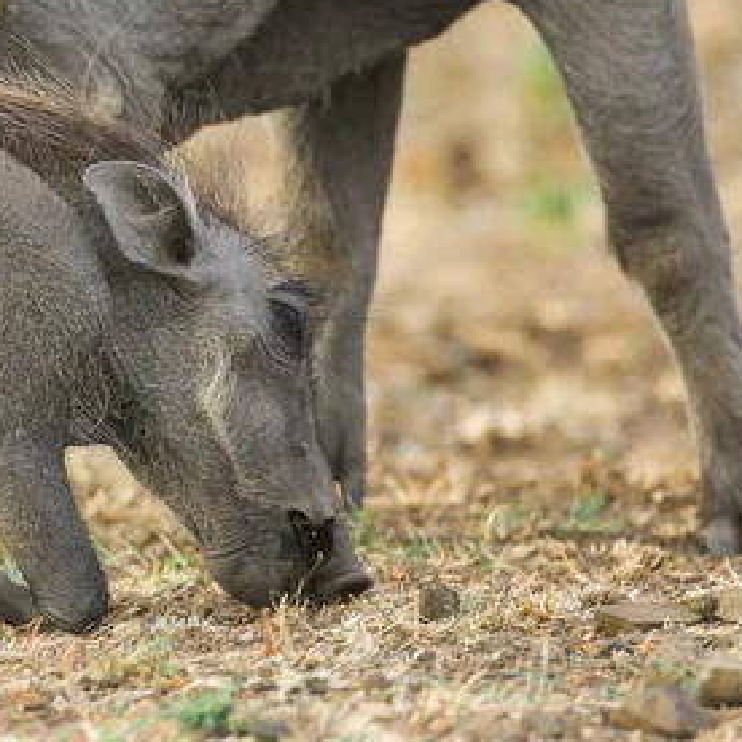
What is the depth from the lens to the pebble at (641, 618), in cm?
910.9
